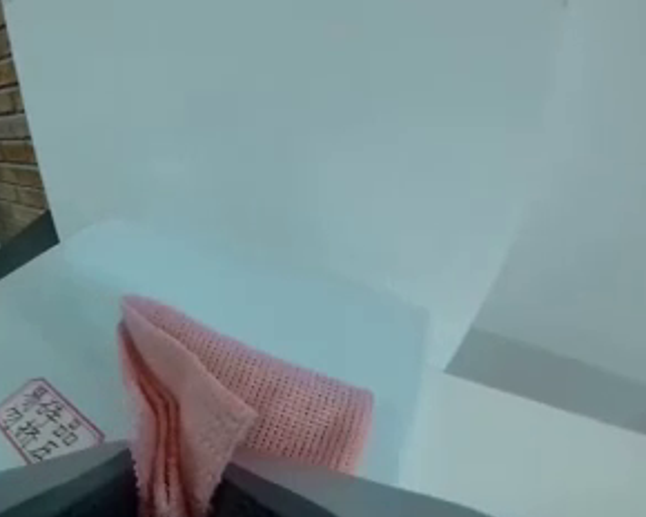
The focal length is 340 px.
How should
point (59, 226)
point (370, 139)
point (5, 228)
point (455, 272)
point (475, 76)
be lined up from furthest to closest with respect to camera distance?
point (5, 228) > point (59, 226) > point (455, 272) > point (370, 139) > point (475, 76)

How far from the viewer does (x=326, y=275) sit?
8.98 inches

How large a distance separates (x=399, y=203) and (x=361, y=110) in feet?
0.172

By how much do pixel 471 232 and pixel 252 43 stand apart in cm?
15.2

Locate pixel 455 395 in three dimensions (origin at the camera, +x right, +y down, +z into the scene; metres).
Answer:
(0.089, 0.085, 0.220)

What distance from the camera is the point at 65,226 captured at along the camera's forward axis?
293 millimetres

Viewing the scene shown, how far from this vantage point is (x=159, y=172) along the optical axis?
226 mm

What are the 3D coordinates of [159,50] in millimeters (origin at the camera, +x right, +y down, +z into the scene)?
(-93, -137, 178)

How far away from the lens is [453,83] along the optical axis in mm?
156

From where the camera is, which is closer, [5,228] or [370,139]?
[370,139]

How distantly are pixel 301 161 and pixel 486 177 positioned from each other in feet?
0.316

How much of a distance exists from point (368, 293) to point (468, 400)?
0.095 m

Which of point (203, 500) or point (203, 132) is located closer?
point (203, 500)

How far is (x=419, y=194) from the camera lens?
186 mm

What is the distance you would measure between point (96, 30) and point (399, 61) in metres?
0.203

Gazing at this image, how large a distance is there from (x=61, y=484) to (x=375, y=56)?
20.3 cm

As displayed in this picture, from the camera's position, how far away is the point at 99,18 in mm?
172

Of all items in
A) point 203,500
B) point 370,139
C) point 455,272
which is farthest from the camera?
point 455,272

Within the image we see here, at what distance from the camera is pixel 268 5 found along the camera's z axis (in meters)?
0.155

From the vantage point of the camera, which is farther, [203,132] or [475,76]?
[203,132]

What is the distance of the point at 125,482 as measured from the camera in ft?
0.229

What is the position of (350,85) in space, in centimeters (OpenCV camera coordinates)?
(1.8, -8.6, 16.8)

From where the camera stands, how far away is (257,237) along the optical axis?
229 millimetres
